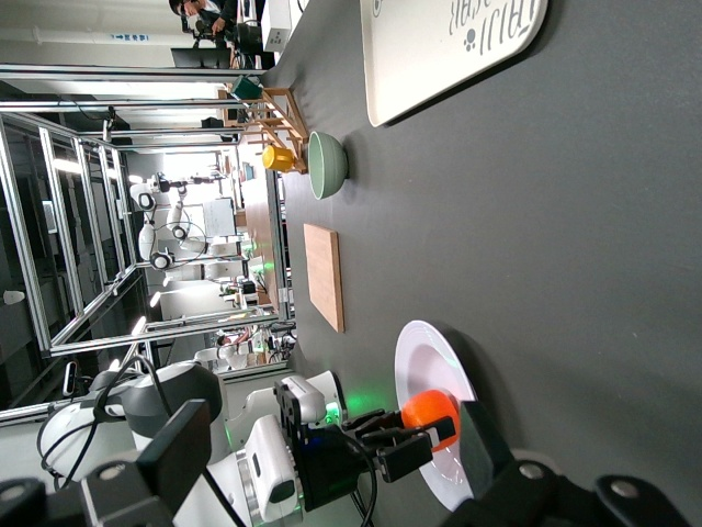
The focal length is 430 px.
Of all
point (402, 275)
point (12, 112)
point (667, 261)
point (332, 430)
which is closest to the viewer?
point (667, 261)

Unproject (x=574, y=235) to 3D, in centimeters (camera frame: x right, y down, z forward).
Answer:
(16.2, -2.2, 31.2)

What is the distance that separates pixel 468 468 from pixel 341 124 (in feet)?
2.54

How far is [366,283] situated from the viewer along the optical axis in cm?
79.5

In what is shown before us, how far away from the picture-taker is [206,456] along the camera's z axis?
148mm

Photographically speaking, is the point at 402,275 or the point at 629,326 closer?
the point at 629,326

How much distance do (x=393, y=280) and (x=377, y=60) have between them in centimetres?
32.7

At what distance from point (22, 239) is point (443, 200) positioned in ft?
7.39

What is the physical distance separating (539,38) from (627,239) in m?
0.17

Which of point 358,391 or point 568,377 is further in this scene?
point 358,391

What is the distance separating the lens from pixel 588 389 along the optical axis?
31.6cm

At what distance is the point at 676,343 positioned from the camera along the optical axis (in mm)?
248

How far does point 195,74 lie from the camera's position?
1.50 metres

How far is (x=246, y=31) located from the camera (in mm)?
1397

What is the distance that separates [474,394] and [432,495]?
28.6cm

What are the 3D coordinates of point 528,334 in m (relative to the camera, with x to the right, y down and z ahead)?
(0.153, 0.061, 0.374)

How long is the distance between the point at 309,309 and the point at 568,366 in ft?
3.69

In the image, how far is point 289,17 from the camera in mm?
1235

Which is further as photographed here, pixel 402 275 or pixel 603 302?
pixel 402 275

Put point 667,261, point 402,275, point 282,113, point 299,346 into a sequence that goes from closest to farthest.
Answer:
point 667,261 < point 402,275 < point 282,113 < point 299,346

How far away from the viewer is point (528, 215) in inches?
14.04

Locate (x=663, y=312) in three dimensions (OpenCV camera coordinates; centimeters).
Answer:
(18.6, 2.9, 25.3)

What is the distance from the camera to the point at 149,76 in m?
1.46
